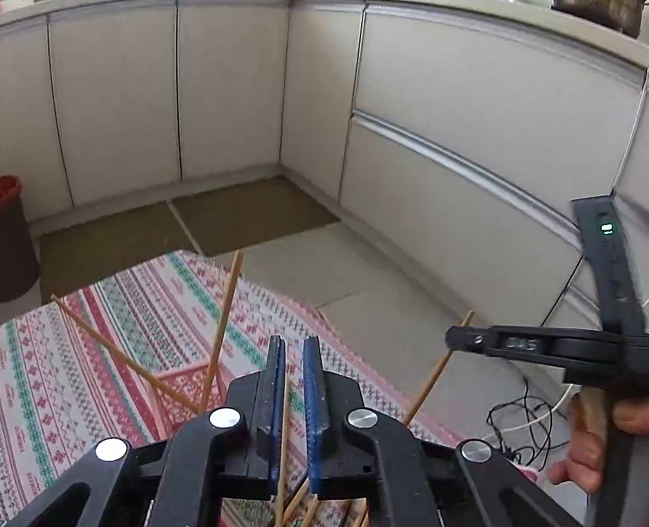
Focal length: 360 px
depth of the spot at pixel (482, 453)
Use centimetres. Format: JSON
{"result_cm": 6.7}
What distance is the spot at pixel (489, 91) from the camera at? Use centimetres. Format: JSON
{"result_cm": 63.6}
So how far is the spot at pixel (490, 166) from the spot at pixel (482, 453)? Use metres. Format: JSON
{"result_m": 0.750}
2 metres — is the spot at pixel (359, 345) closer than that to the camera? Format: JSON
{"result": true}
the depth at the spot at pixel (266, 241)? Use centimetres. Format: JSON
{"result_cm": 111.9}
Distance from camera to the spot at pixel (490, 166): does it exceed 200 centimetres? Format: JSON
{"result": false}
